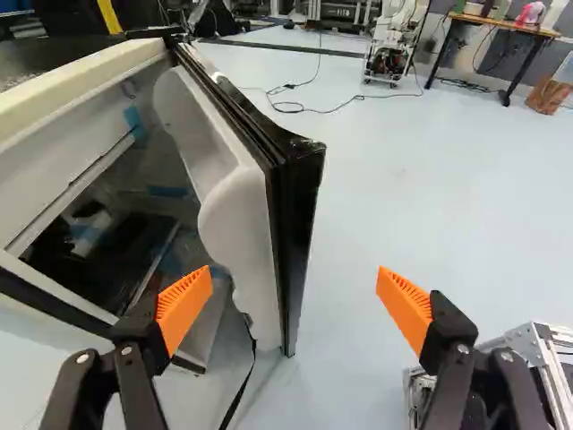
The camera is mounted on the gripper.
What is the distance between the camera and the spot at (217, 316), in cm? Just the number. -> 70.0
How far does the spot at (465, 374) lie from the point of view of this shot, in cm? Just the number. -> 9.1
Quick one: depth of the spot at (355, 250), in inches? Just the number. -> 41.7
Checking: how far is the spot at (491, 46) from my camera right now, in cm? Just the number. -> 242.8
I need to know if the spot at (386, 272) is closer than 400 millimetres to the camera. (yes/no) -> yes
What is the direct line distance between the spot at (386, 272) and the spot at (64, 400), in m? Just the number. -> 0.189
